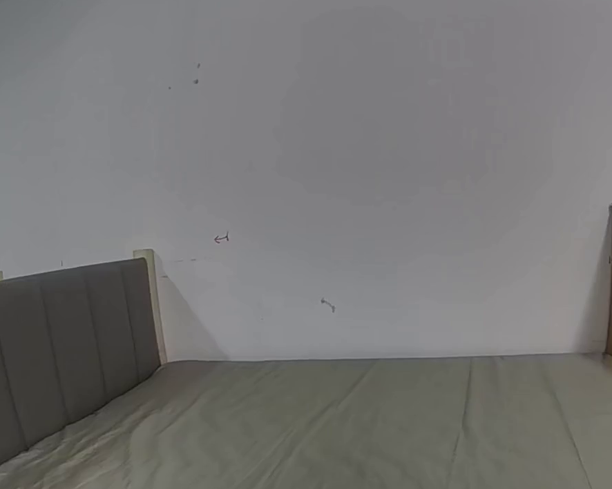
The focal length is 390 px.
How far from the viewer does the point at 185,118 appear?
1.264m

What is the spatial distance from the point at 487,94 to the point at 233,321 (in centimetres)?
106.3

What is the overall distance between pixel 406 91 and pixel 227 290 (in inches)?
32.45

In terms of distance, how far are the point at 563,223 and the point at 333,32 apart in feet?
3.056

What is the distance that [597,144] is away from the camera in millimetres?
993

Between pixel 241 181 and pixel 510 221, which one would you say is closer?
pixel 510 221

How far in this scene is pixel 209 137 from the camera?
1.247m

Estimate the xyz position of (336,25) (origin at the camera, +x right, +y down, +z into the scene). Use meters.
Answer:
(0.067, -0.713, 1.159)

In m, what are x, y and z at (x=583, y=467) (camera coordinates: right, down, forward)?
(0.425, 0.332, 0.427)

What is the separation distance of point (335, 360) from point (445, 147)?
28.35 inches

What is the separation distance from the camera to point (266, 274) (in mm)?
1215

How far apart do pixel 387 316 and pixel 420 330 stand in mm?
108

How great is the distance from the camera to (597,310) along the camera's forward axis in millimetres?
1001

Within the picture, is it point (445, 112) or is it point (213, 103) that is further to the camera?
point (213, 103)

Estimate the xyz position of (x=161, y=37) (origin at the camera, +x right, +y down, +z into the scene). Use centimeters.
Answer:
(-54.1, -76.9, 128.5)

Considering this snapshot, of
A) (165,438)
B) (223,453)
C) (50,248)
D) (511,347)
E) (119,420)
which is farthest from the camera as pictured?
(50,248)

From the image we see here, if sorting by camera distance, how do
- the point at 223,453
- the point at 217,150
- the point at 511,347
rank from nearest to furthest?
the point at 223,453
the point at 511,347
the point at 217,150

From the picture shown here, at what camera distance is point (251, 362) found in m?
1.177

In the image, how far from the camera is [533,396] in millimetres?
722

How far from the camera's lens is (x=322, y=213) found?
1177mm

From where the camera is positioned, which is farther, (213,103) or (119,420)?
(213,103)

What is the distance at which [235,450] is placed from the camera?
2.052ft

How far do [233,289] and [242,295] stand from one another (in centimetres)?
3.8
